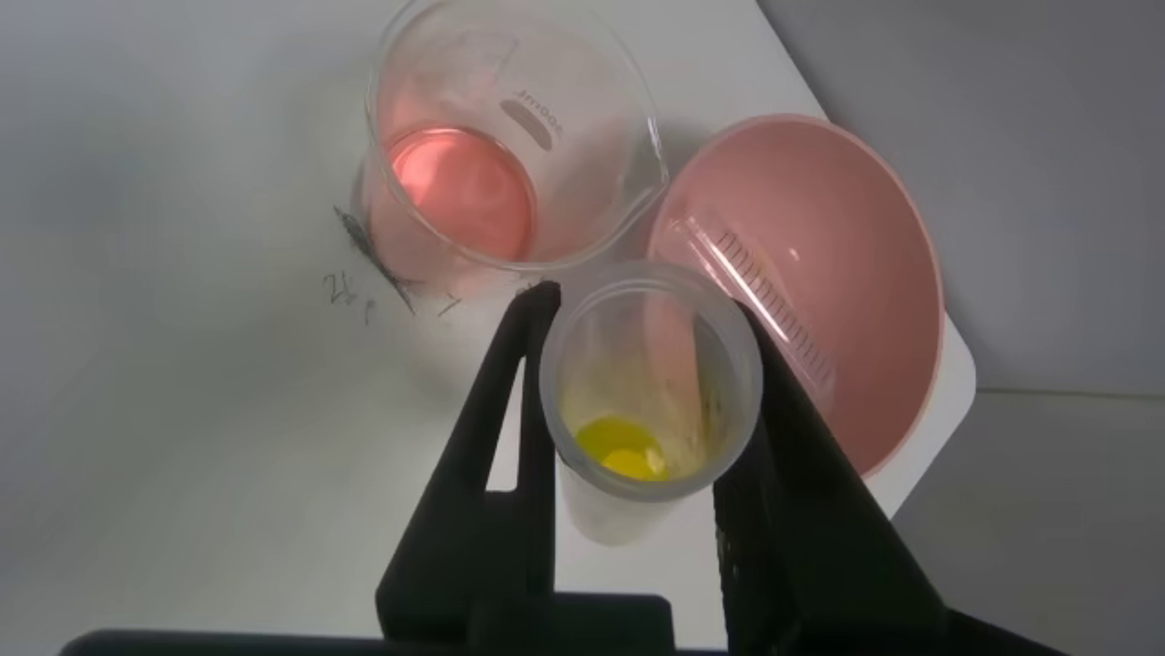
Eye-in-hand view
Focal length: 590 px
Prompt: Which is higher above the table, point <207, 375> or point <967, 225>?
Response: Point <967, 225>.

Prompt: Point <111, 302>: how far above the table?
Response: 0.0 centimeters.

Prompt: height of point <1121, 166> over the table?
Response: 11.2 centimeters.

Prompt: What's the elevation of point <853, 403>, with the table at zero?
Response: 5.2 centimeters.

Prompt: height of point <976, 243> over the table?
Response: 3.7 centimeters.

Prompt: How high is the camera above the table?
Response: 25.1 centimeters.

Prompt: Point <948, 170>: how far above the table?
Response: 4.5 centimeters.

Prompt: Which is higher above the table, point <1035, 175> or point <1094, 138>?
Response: Point <1094, 138>.

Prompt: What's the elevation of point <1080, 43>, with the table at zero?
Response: 11.9 centimeters.

